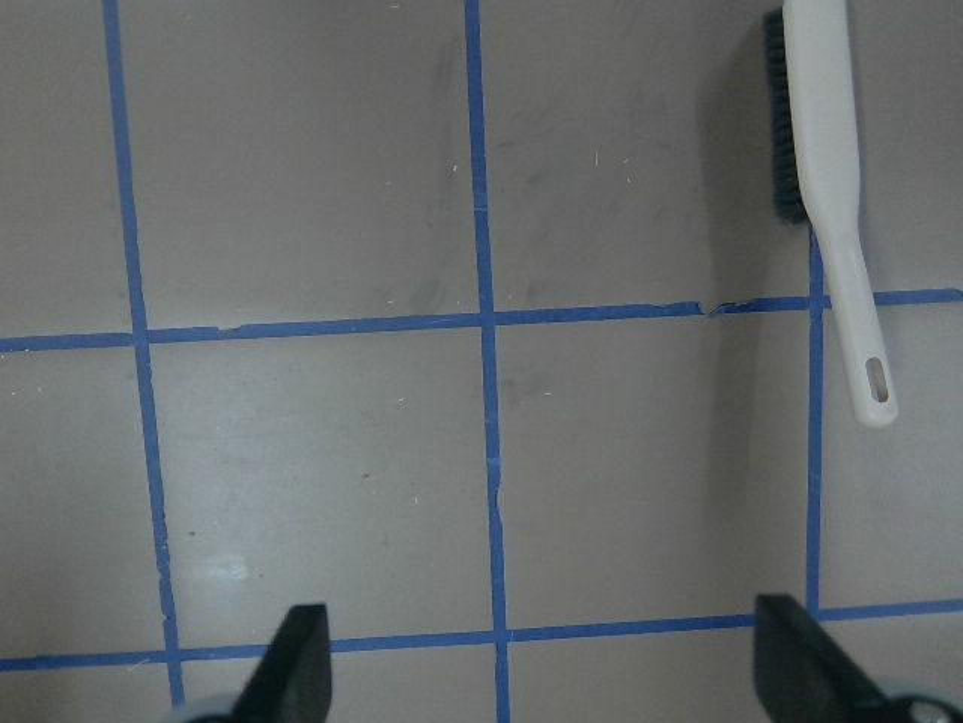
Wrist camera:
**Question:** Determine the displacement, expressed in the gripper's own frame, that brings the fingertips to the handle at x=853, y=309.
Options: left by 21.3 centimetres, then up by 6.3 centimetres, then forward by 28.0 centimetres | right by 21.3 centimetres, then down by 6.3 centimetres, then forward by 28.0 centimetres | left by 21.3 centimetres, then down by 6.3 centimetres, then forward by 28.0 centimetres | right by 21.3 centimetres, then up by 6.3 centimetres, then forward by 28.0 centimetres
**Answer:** right by 21.3 centimetres, then up by 6.3 centimetres, then forward by 28.0 centimetres

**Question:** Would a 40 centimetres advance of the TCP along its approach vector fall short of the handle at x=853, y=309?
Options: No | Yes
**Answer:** No

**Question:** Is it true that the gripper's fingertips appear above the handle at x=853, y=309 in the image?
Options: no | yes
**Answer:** no

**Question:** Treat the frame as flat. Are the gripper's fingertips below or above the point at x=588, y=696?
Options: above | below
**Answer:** above

